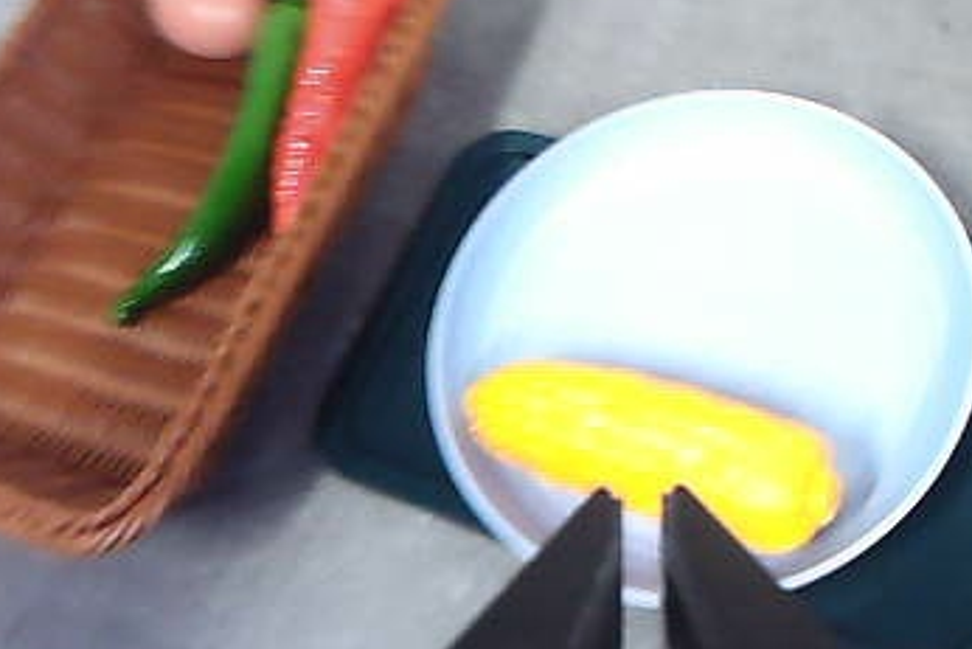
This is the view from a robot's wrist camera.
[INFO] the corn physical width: 0.042 m
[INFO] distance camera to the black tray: 0.407 m
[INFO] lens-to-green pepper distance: 0.514 m
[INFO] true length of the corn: 0.131 m
